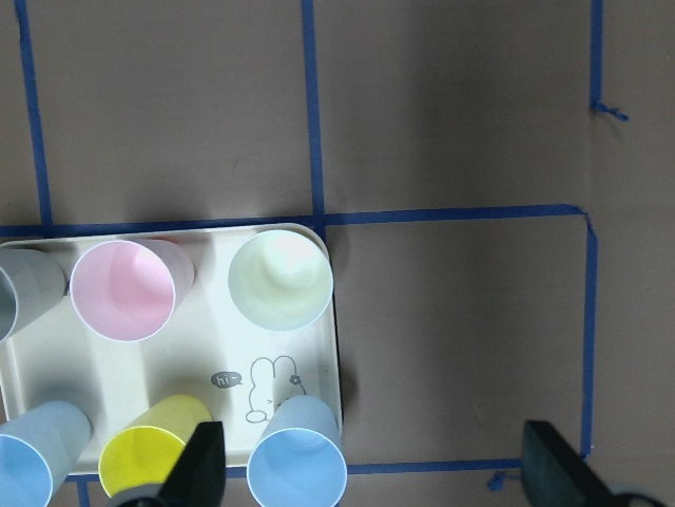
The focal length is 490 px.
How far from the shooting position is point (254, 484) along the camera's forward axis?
38.2cm

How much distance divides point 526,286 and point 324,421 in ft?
0.700

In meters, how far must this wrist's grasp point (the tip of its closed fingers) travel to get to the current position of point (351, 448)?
0.328

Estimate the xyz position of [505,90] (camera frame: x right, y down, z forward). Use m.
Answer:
(0.140, -0.139, 0.413)

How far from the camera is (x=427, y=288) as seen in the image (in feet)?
1.439

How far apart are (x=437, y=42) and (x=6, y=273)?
0.380 meters

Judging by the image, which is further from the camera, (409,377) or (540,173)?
(409,377)

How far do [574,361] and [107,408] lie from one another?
1.420 feet

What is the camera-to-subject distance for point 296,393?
45.5 cm

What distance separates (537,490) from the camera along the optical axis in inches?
5.33

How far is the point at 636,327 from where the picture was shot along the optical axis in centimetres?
44.4

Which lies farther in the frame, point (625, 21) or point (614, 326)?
point (614, 326)

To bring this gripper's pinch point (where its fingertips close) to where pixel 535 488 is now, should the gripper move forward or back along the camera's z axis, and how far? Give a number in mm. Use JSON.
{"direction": "back", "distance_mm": 23}

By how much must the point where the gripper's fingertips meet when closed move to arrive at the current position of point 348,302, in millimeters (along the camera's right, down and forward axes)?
(-5, -15, 281)

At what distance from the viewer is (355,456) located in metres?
0.465

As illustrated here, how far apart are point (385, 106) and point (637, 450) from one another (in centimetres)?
39.9

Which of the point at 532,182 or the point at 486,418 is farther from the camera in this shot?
the point at 486,418

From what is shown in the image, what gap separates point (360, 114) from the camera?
1.364 feet

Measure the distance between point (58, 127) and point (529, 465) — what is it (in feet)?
1.438

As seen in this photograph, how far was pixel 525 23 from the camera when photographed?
40.5 centimetres

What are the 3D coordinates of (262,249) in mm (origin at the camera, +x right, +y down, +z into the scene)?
(-69, -5, 430)

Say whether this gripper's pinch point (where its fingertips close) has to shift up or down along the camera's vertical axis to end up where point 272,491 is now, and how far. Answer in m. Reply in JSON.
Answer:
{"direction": "down", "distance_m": 0.134}

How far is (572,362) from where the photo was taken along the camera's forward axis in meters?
0.449

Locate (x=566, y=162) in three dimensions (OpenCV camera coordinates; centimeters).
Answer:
(19.6, -8.0, 42.2)

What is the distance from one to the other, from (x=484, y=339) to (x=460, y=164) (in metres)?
0.159
